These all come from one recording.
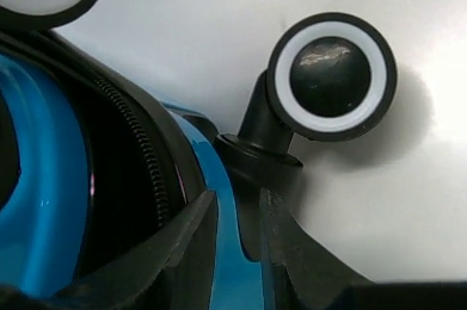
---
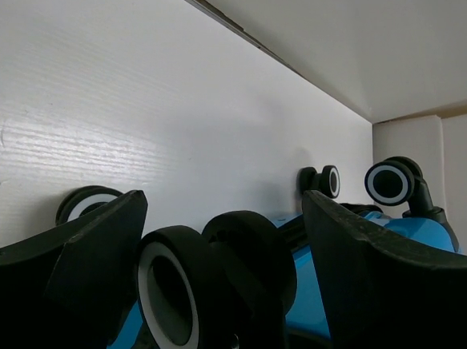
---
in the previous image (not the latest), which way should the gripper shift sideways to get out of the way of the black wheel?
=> left
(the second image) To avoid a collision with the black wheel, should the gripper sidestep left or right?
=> right
